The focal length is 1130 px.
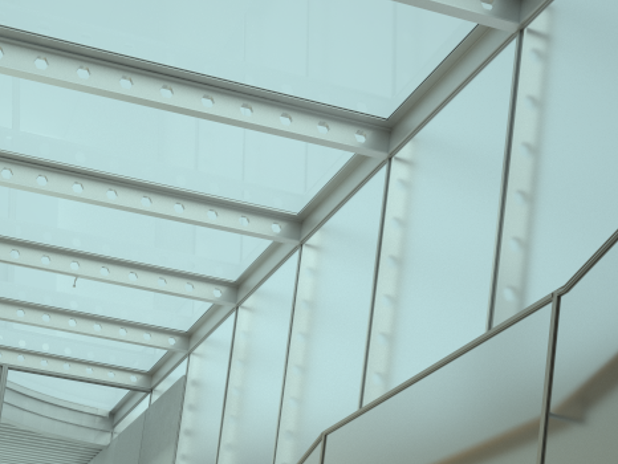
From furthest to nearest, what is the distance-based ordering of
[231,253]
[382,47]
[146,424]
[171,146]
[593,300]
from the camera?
[146,424] > [231,253] > [171,146] > [382,47] > [593,300]

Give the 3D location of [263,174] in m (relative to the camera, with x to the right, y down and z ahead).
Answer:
(-0.39, -0.44, 10.08)

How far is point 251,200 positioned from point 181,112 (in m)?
1.89

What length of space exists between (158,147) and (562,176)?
394 centimetres

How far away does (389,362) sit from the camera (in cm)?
816

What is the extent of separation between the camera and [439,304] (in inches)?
303

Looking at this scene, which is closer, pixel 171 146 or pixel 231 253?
pixel 171 146

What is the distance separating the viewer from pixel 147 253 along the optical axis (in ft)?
38.1

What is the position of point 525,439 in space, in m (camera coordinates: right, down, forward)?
(0.60, 0.55, 3.17)

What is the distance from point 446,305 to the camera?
7.60 meters

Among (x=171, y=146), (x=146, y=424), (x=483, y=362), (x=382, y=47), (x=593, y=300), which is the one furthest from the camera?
(x=146, y=424)

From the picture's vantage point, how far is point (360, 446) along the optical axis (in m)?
4.19

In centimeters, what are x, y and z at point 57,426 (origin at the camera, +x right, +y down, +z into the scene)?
(-318, 232, 1438)

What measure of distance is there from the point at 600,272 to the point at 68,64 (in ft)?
19.8

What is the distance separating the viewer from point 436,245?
26.3 ft

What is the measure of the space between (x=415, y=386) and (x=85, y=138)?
20.4 feet

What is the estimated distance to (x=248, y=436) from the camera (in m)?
10.7

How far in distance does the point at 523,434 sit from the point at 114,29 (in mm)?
5753

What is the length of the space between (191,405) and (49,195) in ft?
12.3

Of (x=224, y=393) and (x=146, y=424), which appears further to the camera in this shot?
(x=146, y=424)

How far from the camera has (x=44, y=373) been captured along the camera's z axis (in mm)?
14564

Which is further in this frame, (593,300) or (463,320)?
(463,320)

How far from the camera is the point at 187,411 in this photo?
1302 cm
